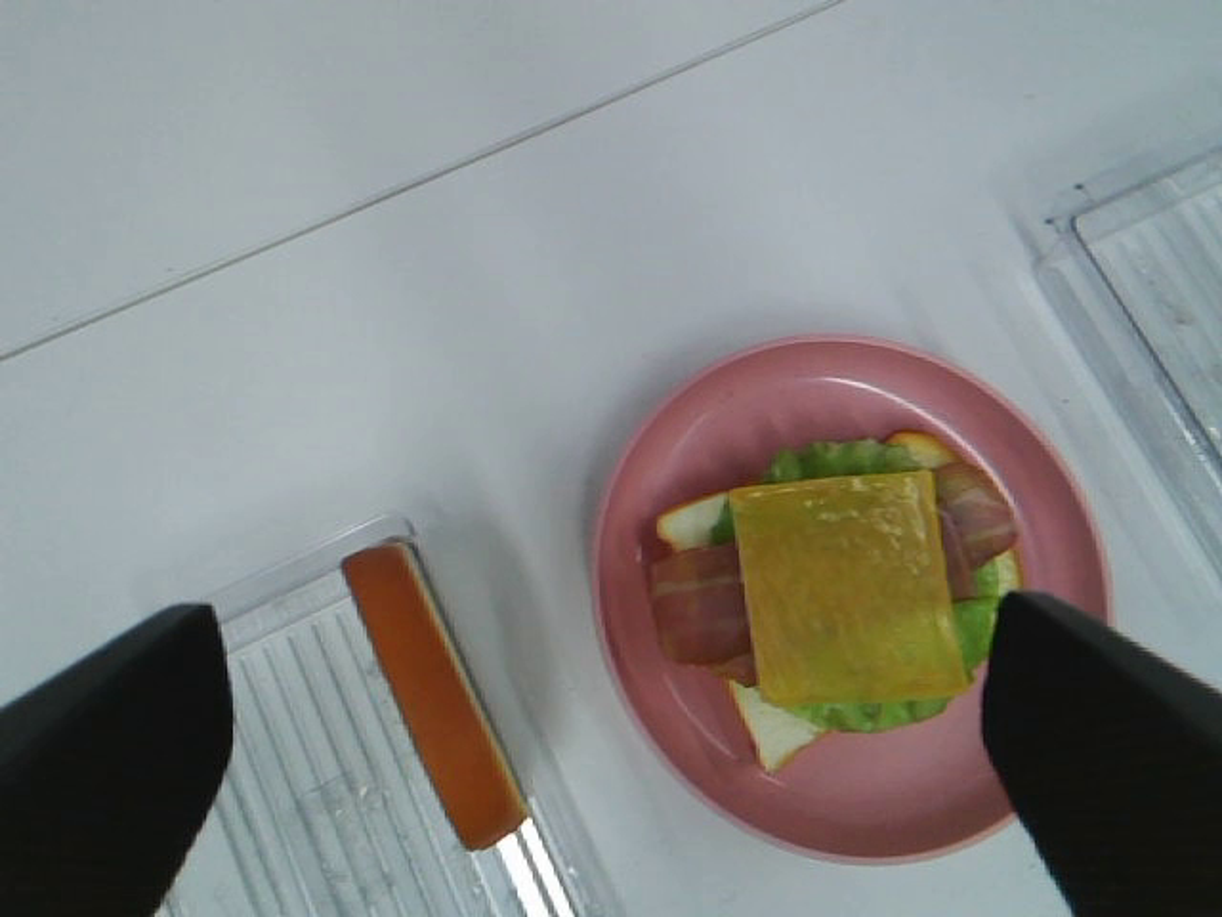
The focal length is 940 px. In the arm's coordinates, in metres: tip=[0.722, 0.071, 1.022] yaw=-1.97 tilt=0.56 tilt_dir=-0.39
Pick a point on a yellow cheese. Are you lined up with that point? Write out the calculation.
Yellow cheese: pixel (842, 562)
Where the gripper would land: (593, 626)
Error right in the image: about 0.098 m
Error up in the image: about 0.027 m
Image right, in the arm's axes = (cos(yaw), sin(yaw)) = (cos(-1.97), sin(-1.97)) = (-0.389, -0.921)
Image up, in the arm's axes = (-sin(yaw), cos(yaw)) = (0.921, -0.389)
Move = error right * image right + error up * image up = 0.098 * (-0.389, -0.921) + 0.027 * (0.921, -0.389) = (-0.013, -0.101) m
Goal = tip + move = (0.722, 0.071) + (-0.013, -0.101) = (0.709, -0.030) m
Distance to move = sqrt((-0.013)^2 + (-0.101)^2) = 0.102 m
Lined up (within 0.02 m)? 0.102 >= 0.02, so no
